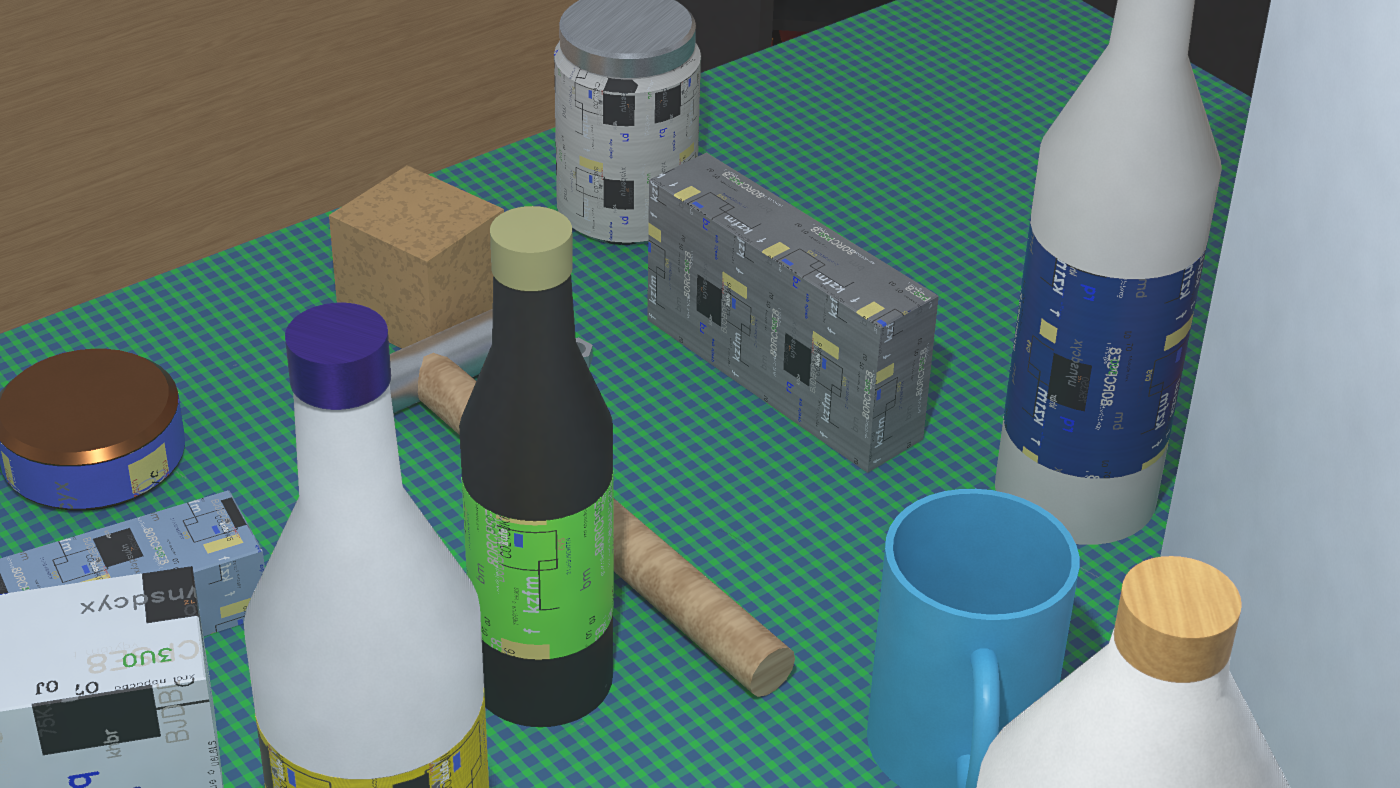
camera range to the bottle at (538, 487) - 888 mm
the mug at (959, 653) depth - 890 mm
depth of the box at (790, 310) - 1095 mm
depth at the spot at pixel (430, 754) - 752 mm
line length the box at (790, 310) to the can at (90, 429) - 327 mm
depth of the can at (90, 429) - 1060 mm
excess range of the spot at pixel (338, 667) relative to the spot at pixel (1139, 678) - 131 mm
